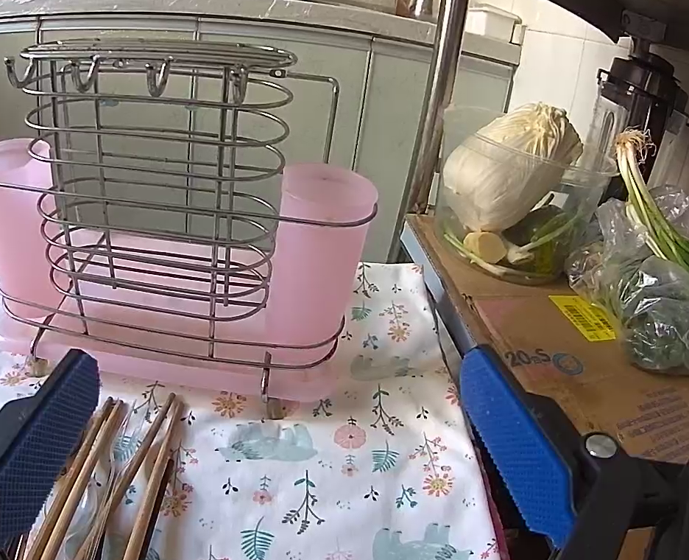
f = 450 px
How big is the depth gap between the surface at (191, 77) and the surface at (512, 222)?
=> 41.2 cm.
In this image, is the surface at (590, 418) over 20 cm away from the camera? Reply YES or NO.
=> YES
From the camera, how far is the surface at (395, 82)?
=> Approximately 98.8 cm.
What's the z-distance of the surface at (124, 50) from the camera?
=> Depth: 19.2 cm.
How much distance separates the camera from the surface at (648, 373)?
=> It's 36.7 cm away.
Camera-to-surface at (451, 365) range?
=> I'd estimate 40.7 cm.
